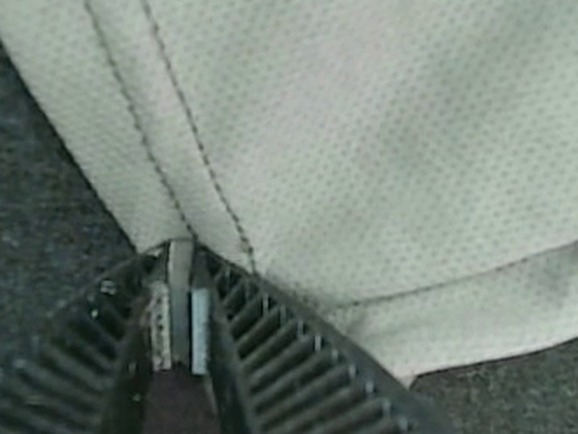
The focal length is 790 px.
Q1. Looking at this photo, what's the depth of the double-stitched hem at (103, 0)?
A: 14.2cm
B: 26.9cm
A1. A: 14.2cm

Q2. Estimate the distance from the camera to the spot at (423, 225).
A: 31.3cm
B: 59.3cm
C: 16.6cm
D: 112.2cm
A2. C: 16.6cm

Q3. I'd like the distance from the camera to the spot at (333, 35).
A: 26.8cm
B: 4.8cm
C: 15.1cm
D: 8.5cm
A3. C: 15.1cm

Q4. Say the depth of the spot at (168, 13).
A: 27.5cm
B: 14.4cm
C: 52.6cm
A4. B: 14.4cm

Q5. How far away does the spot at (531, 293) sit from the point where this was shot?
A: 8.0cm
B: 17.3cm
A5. B: 17.3cm

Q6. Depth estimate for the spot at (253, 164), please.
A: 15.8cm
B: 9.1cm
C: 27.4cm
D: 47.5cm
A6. A: 15.8cm

